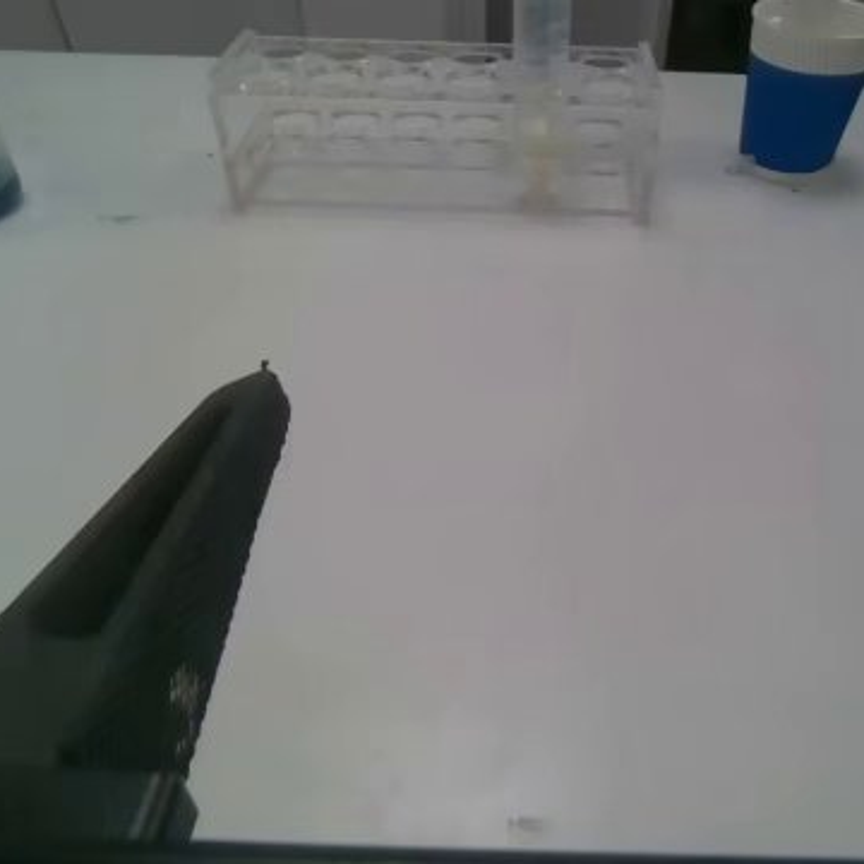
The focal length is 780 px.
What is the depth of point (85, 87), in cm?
56.6
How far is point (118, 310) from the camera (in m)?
0.372
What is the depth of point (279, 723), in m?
0.232
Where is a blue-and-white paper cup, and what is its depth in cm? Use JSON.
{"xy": [819, 37], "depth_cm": 42.1}
